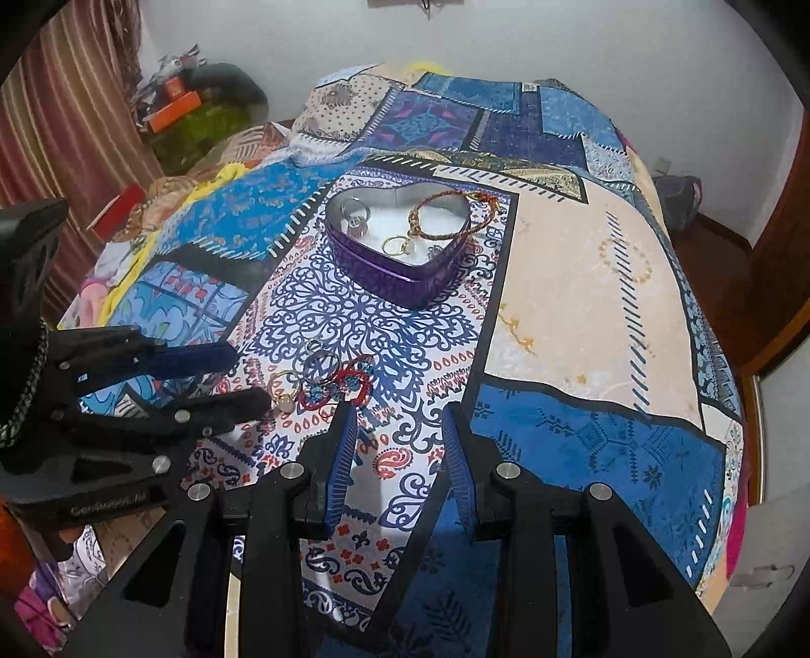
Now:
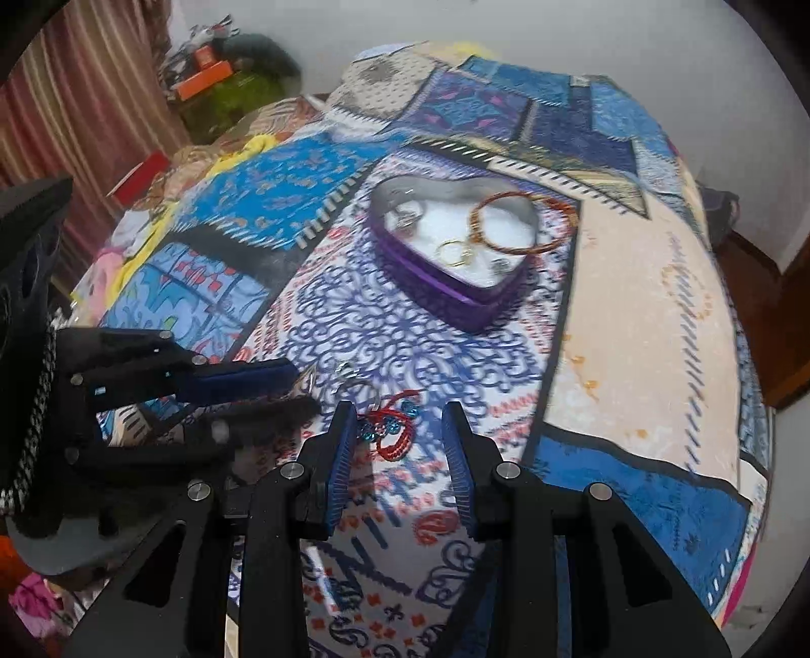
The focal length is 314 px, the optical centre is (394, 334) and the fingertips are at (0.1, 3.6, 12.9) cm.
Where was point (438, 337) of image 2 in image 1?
[388, 314]
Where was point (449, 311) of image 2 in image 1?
[396, 293]
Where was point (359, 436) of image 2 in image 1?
[326, 395]
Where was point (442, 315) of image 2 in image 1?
[390, 297]
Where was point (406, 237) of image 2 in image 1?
[357, 236]
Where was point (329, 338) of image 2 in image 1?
[297, 321]
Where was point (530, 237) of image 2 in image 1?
[461, 226]
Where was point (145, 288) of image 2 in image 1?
[139, 302]
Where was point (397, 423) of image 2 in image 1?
[356, 382]
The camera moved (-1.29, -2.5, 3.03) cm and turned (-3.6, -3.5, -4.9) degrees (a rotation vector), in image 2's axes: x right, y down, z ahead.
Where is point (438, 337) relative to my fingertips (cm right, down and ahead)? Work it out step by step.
Match in image 1: (388, 314)
Lens distortion: small
Without the rotation = (388, 314) rotated by (3.6, 3.5, 4.9) degrees = (410, 294)
Disparity in y = 294 - 337 = -43 px
Pixels from centre = 294 - 334 = -40 px
Depth = (focal length * move down - pixels from centre * move ahead) / disparity = (314 * (-2.5) - (-40) * 3.03) / (-43) = (-785 - (-121.2)) / (-43) = -663.8 / (-43) = 15.4 cm
Right of the camera = (x - centre x) * depth / focal length = (438 - 394) * 15.4 / 314 = 2.2 cm
Down from the camera = (y - centre y) * depth / focal length = (337 - 334) * 15.4 / 314 = 0.1 cm
Offset = (right, down, depth) - fingertips = (2.2, 0.1, 15.4) - (0.1, 3.6, 12.9) = (2.1, -3.5, 2.5) cm
Would closing now pinch that exact spot? no
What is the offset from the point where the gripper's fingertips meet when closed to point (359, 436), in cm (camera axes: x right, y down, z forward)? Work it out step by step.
Match in image 1: (326, 395)
Lens distortion: small
Without the rotation = (326, 395) rotated by (3.6, 3.5, 4.9) degrees = (342, 369)
Disparity in y = 369 - 436 = -67 px
Pixels from centre = 369 - 334 = 35 px
Depth = (focal length * move down - pixels from centre * move ahead) / disparity = (314 * (-2.5) - 35 * 3.03) / (-67) = (-785 - 106.05) / (-67) = -891.05 / (-67) = 13.3 cm
Right of the camera ≈ -1.6 cm
Down from the camera ≈ 4.5 cm
Offset = (right, down, depth) - fingertips = (-1.6, 4.5, 13.3) - (0.1, 3.6, 12.9) = (-1.7, 0.9, 0.4) cm
Would closing now pinch that exact spot? yes
